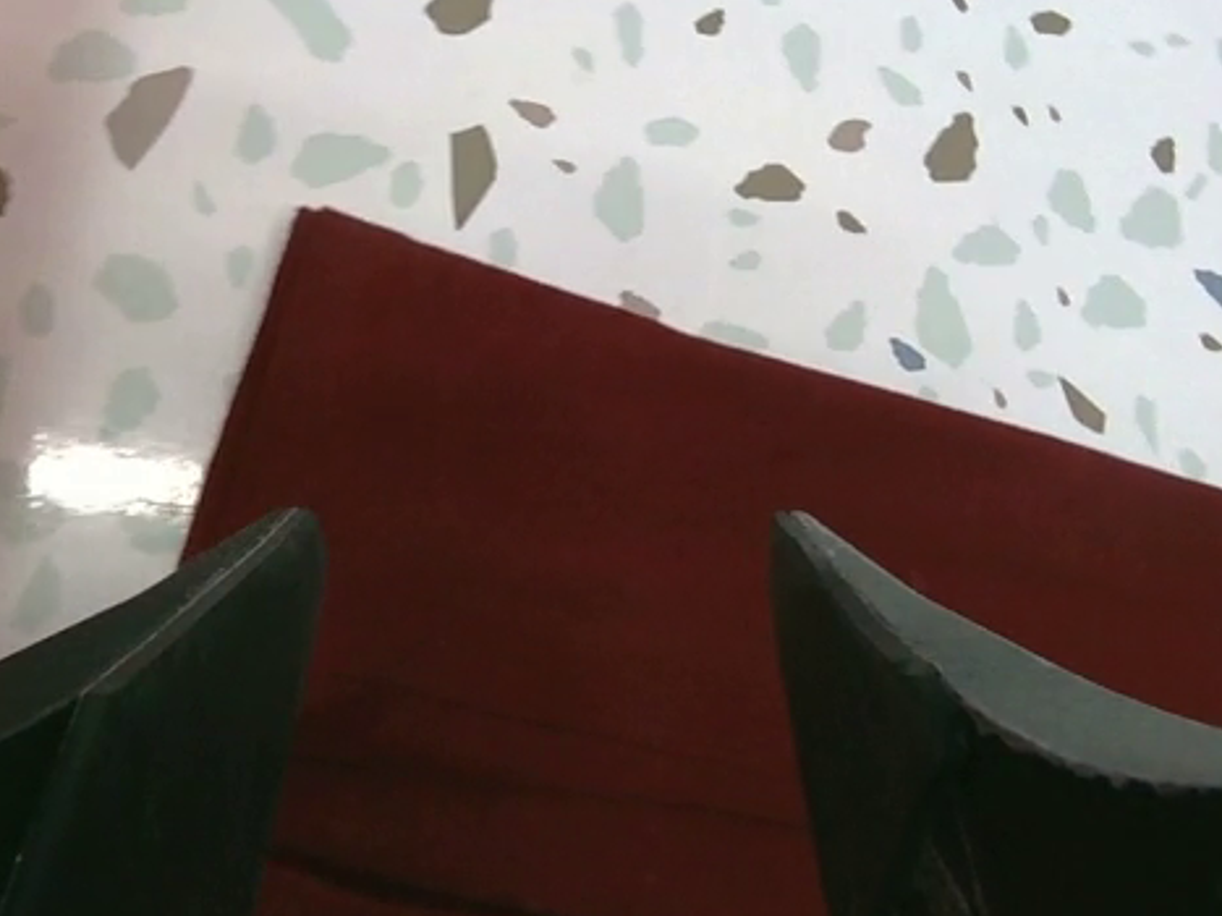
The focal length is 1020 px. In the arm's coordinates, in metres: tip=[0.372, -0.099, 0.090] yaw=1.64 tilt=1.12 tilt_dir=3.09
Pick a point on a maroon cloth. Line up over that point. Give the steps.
Maroon cloth: at (542, 791)
Going straight down, the gripper lands at: (472, 571)
Error right in the picture ≈ 0.016 m
Error up in the picture ≈ -0.045 m
Picture right, in the arm's axes = (cos(yaw), sin(yaw)) = (cos(1.64), sin(1.64)) = (-0.069, 0.998)
Picture up, in the arm's axes = (-sin(yaw), cos(yaw)) = (-0.998, -0.069)
Move = error right * picture right + error up * picture up = 0.016 * (-0.069, 0.998) + (-0.045) * (-0.998, -0.069) = (0.044, 0.019) m
New position = tip + move = (0.372, -0.099) + (0.044, 0.019) = (0.416, -0.080) m
Distance to move = sqrt(0.044^2 + 0.019^2) = 0.048 m
Lined up to begin with (within 0.02 m)? 0.048 >= 0.02, so no
